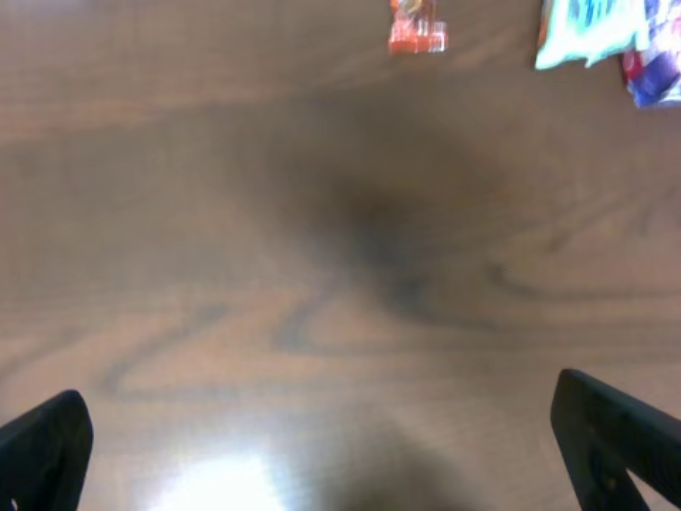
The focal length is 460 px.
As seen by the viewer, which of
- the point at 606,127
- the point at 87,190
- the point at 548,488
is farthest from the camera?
the point at 606,127

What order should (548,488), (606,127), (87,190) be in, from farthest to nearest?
1. (606,127)
2. (87,190)
3. (548,488)

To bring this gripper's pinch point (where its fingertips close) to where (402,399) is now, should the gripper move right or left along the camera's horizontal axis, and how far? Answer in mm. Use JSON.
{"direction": "right", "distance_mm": 51}

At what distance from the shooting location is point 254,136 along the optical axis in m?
0.391

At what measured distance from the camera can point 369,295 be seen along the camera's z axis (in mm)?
359

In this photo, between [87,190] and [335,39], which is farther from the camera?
[335,39]

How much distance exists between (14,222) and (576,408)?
0.420 m

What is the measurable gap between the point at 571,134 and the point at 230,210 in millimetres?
296

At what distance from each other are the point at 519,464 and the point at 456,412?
5.5 centimetres

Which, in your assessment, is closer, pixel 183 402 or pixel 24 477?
pixel 24 477

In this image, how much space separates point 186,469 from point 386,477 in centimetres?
14.2

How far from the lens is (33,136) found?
38.3 centimetres

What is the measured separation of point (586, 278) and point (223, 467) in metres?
0.308

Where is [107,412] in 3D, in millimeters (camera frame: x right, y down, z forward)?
(-172, 116, 327)

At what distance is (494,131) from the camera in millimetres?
402

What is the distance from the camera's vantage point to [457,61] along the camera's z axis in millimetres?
420

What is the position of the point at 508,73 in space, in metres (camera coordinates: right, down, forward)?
(0.149, -0.163, 0.419)

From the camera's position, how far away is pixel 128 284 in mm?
353

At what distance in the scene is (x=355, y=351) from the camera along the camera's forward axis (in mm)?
347

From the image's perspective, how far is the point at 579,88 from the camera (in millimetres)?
418

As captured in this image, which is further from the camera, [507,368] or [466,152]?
[466,152]

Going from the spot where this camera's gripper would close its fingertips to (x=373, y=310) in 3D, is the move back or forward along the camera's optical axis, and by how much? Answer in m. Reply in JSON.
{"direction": "forward", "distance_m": 0.261}

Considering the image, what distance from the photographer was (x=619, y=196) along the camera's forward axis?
0.390 metres

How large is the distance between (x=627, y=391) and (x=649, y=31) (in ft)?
0.918

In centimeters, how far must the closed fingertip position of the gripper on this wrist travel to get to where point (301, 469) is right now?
25.8

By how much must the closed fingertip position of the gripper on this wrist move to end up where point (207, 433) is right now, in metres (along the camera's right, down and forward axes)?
(-0.089, 0.094, 0.232)

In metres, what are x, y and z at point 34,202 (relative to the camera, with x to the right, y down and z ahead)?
(-0.257, -0.045, 0.367)
